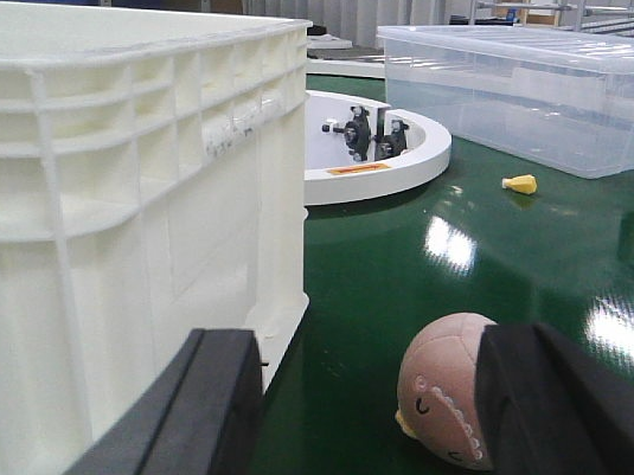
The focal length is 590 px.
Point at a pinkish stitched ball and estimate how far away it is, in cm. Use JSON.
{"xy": [447, 391], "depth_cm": 29.6}
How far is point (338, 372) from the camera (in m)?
0.38
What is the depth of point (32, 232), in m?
0.18
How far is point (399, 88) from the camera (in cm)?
122.0
